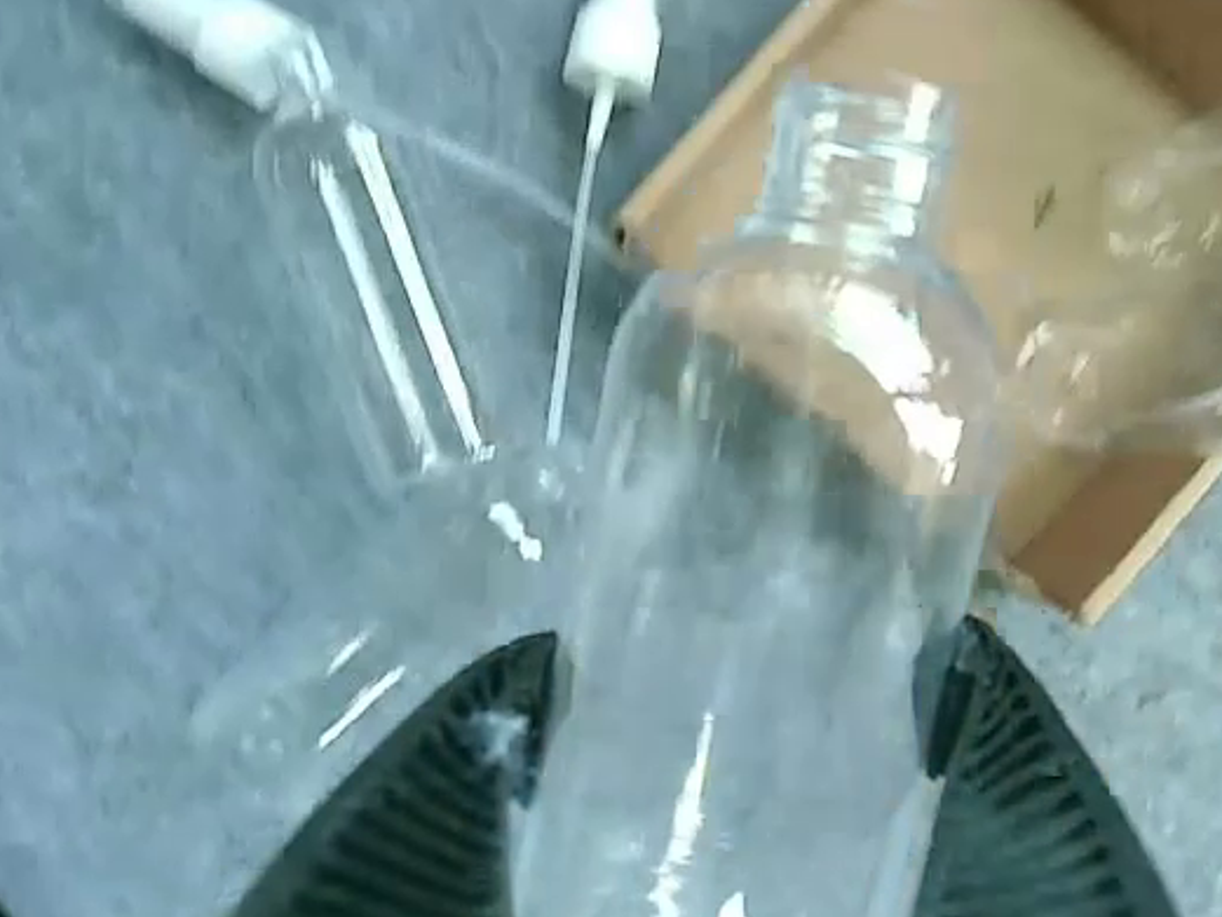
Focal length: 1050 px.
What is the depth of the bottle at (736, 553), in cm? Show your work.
Actual span ~ 4.9 cm
Endpoints: (587, 526), (968, 595)
Span in the image = sqrt((968 - 587)**2 + (595 - 526)**2) = 387 px
Depth = focal length * actual span / span in the image = 1050 * 4.9 / 387 = 13.3 cm
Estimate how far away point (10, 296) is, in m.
0.26
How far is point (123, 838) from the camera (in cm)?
26.4
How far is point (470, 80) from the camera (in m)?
0.28
